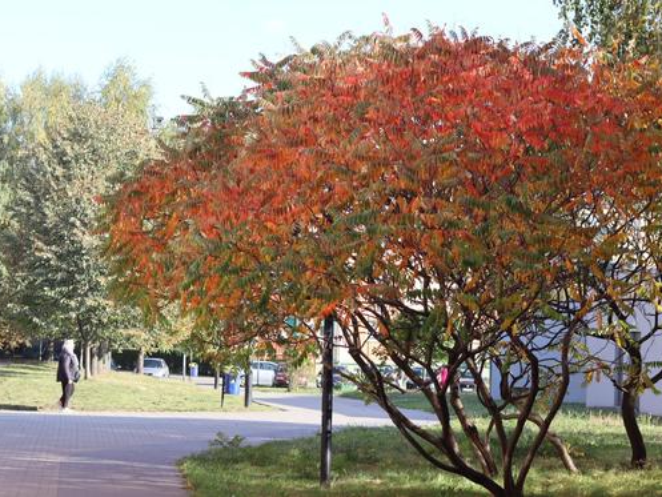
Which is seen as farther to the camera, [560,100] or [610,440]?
[610,440]

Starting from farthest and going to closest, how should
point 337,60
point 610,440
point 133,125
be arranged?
point 133,125 → point 610,440 → point 337,60

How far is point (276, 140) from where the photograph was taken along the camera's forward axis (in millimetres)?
11470

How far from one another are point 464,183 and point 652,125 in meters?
2.19

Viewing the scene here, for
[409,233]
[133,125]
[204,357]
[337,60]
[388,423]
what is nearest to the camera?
[409,233]

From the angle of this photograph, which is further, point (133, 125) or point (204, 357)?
point (133, 125)

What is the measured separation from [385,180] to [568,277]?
2.13 meters

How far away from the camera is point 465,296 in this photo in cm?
1050

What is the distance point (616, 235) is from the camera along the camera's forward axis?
1123 centimetres

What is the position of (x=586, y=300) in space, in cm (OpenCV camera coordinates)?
(220, 45, 1149)

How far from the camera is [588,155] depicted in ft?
36.1

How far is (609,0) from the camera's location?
55.7ft

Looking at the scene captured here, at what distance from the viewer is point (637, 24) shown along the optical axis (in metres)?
16.3

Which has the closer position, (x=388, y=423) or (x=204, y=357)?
(x=204, y=357)

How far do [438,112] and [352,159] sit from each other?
0.88 metres

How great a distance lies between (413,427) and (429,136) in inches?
132

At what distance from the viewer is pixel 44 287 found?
4407cm

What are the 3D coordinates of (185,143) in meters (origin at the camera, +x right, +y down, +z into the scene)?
(-1.67, -1.21, 15.25)

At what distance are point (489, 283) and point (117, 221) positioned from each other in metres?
5.53

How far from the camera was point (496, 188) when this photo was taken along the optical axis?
1071 centimetres

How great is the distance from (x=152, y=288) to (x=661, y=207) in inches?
235

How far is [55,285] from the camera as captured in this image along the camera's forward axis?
44.0 m

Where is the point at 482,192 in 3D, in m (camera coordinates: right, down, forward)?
(1.24, -0.46, 10.93)
